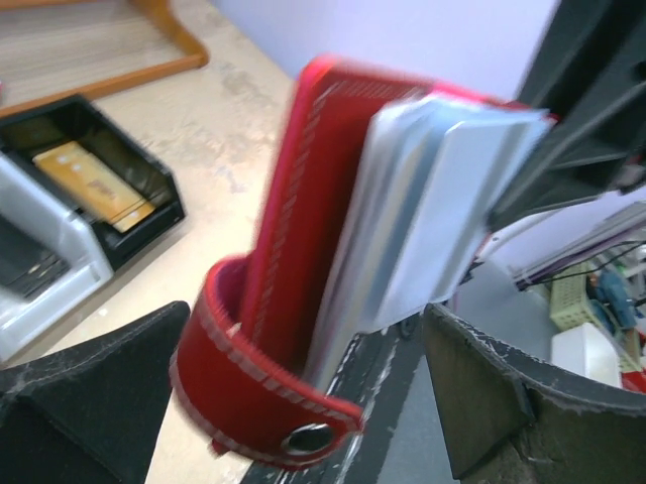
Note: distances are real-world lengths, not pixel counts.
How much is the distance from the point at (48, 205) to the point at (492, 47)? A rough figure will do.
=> I'd say 72cm.
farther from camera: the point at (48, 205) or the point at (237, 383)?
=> The point at (48, 205), it's more distant.
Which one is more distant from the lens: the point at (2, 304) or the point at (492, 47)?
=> The point at (492, 47) is further.
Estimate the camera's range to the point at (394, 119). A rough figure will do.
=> Close to 9cm.
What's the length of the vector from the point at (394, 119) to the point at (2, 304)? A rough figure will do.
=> Roughly 44cm.
